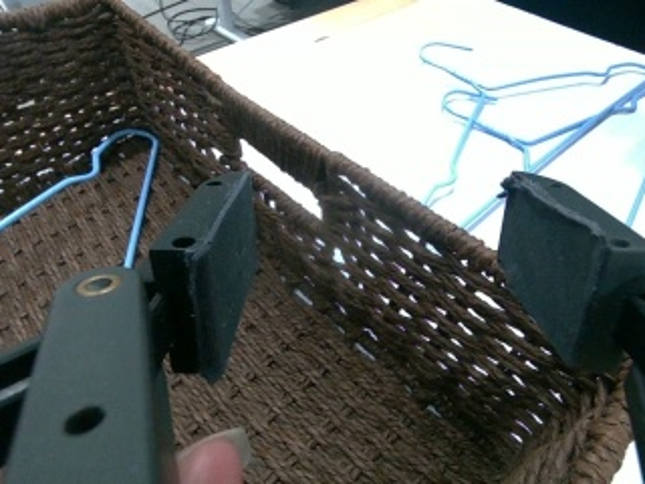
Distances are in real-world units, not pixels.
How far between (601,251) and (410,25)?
56.7cm

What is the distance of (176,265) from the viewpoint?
7.9cm

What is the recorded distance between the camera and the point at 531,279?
0.327 ft

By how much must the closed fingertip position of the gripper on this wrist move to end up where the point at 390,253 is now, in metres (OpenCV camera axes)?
(0.020, 0.010, 0.094)

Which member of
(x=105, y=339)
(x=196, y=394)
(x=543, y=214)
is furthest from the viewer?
(x=196, y=394)

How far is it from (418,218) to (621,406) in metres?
0.093

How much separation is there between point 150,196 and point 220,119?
11.2 centimetres

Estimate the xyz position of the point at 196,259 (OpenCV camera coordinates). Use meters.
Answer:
(-0.022, 0.003, 0.078)

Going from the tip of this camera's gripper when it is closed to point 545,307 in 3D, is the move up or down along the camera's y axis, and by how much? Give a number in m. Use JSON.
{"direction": "down", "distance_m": 0.019}

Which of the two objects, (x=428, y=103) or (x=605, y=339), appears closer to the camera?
(x=605, y=339)

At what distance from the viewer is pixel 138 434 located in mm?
51

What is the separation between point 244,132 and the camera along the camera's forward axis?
25.0cm

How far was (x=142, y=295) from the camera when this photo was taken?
76 millimetres

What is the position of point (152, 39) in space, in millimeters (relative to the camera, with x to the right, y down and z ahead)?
(-108, -129, 285)

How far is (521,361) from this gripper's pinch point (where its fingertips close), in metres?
0.102

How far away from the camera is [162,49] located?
0.914 ft

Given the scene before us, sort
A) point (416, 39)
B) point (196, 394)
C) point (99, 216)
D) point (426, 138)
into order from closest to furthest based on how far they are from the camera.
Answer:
point (196, 394), point (99, 216), point (426, 138), point (416, 39)

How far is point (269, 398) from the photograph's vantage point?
238 mm

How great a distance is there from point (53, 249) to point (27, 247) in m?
0.017

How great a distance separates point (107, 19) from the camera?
318 millimetres

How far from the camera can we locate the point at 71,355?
0.205 ft

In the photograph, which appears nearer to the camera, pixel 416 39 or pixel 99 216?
pixel 99 216

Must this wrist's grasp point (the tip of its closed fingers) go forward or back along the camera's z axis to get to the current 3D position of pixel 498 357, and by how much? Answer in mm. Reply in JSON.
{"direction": "forward", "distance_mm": 66}

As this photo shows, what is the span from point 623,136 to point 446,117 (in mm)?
172

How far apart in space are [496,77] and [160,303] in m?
0.493

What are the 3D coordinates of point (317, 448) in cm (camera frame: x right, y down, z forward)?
(-0.2, 10.4, 22.1)

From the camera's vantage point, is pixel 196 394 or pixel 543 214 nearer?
pixel 543 214
